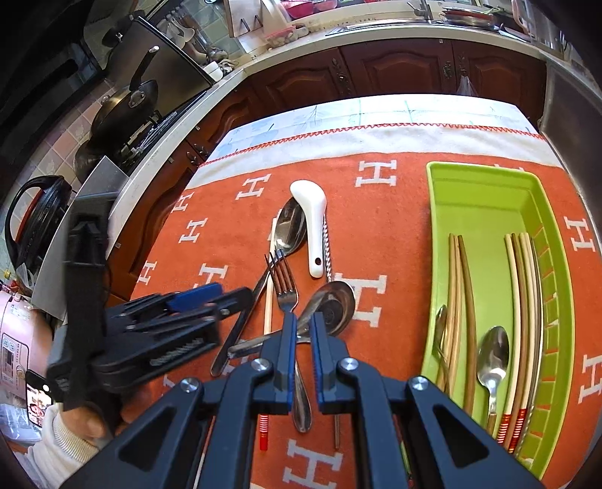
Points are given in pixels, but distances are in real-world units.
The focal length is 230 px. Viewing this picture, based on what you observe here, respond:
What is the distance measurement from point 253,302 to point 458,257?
19.0 cm

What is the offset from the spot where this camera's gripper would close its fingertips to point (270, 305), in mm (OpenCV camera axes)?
(-31, 7, 83)

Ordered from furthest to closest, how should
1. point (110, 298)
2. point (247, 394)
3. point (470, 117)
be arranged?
point (110, 298) > point (470, 117) > point (247, 394)

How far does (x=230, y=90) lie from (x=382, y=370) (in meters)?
0.806

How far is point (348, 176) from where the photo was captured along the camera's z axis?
0.838 ft

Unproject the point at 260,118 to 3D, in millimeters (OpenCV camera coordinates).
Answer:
(-156, -536, 749)

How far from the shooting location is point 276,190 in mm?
293

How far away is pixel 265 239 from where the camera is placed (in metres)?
0.257

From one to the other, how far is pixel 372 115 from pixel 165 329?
1.296 ft

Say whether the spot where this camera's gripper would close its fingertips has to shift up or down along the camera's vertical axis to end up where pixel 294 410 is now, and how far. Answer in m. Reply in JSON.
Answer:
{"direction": "down", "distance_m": 0.084}

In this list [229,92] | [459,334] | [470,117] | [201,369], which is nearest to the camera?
[459,334]

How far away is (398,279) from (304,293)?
0.273 feet

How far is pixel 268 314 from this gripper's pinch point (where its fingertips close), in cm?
8.6

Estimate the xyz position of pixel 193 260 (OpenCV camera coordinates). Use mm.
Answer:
(-150, 2, 293)

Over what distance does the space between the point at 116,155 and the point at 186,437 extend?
2.814 feet

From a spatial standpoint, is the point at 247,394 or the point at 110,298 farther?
the point at 110,298

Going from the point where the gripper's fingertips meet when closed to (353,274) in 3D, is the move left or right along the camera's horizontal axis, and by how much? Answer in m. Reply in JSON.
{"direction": "right", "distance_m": 0.044}

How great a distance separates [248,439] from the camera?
4.9 cm

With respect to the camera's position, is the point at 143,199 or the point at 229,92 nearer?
the point at 143,199

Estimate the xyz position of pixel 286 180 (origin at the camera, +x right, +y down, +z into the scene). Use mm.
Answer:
(-20, -105, 295)

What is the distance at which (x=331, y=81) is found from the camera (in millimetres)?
605

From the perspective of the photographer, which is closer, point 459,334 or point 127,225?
point 459,334

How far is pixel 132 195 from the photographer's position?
36.4 centimetres

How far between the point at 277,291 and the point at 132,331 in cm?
13.4

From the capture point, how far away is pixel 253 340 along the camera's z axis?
0.196 meters

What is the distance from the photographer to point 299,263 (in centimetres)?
22.3

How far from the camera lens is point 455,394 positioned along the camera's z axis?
0.378 ft
